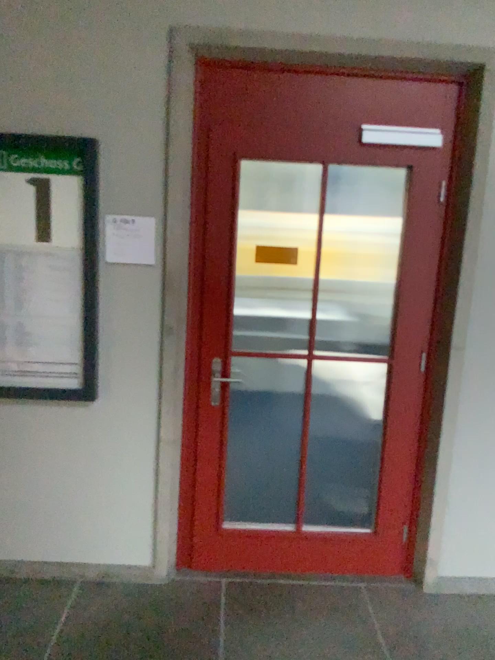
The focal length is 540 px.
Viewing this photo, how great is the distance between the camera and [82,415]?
2.48 m

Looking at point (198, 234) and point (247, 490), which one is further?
point (247, 490)

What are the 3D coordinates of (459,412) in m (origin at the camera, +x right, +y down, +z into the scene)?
(0.97, 0.41, 2.48)

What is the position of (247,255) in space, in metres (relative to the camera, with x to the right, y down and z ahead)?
(0.00, -0.30, 2.44)

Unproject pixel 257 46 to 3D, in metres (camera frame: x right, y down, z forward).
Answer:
(0.05, -1.12, 2.21)

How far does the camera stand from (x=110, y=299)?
7.87 ft

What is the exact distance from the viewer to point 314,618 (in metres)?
2.38

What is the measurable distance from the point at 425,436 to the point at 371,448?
260mm

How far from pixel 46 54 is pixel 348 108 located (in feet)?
4.19

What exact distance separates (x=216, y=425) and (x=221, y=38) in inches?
65.7

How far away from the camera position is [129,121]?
2.27m

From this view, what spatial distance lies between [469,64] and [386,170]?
21.2 inches

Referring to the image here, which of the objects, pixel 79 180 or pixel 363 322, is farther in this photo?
pixel 363 322

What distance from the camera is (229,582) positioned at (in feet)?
8.48

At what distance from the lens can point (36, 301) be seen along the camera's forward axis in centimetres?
239

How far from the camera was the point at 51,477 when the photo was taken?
2.52 meters

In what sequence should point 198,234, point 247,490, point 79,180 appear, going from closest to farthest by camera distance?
point 79,180 → point 198,234 → point 247,490

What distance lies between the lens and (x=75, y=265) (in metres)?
2.36

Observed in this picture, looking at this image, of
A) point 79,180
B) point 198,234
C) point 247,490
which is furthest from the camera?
point 247,490

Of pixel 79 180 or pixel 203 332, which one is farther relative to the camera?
pixel 203 332

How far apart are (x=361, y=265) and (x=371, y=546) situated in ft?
4.55

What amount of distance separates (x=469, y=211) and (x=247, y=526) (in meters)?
1.78

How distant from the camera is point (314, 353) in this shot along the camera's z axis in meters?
2.49
